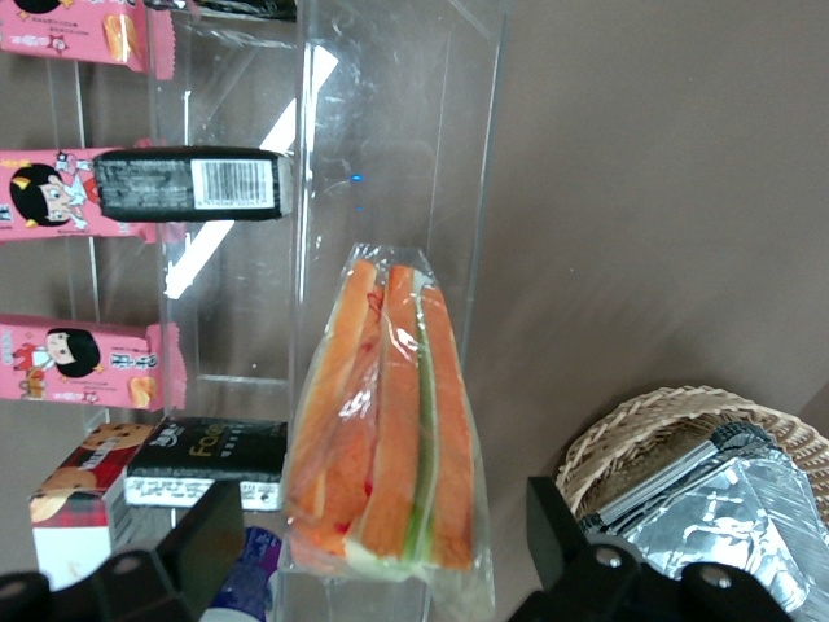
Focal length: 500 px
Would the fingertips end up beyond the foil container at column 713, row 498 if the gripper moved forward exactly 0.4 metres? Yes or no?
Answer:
Yes
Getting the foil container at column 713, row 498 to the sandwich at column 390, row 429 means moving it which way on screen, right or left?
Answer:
Left
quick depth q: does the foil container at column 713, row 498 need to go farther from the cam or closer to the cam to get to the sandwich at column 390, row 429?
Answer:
Closer
